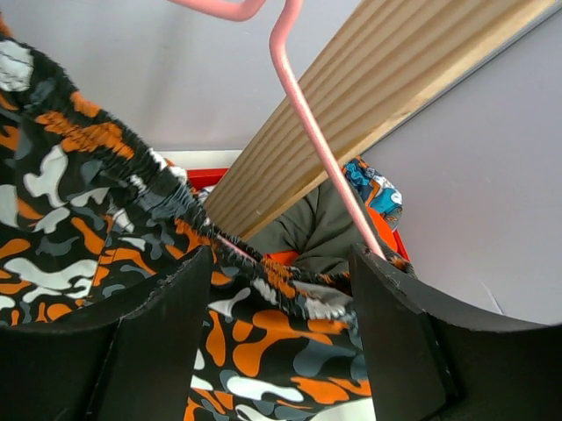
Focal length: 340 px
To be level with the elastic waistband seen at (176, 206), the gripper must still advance 2 cm.
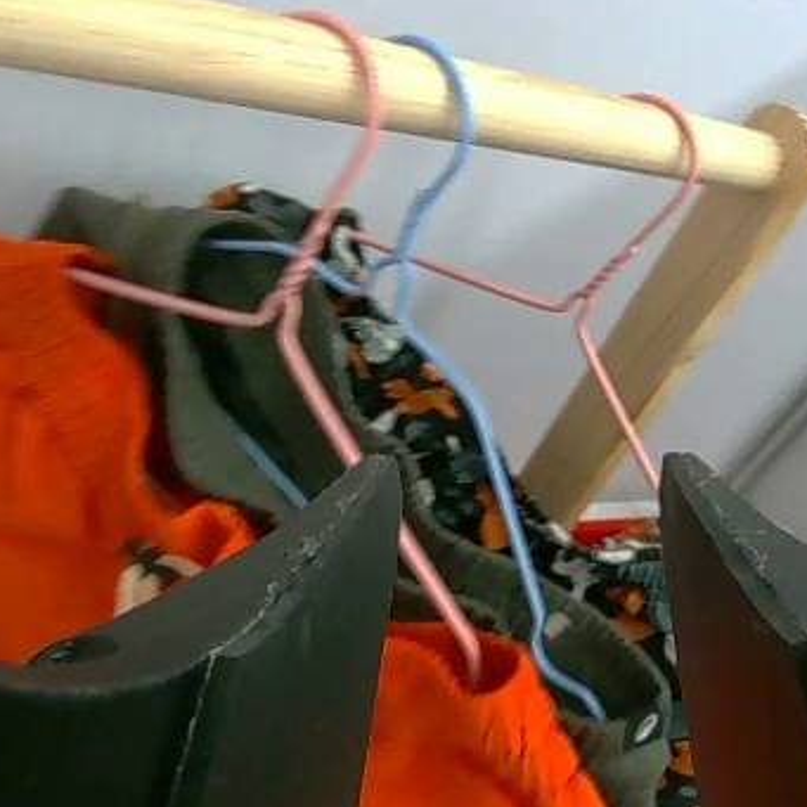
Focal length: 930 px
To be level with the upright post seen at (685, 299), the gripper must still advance 24 cm.
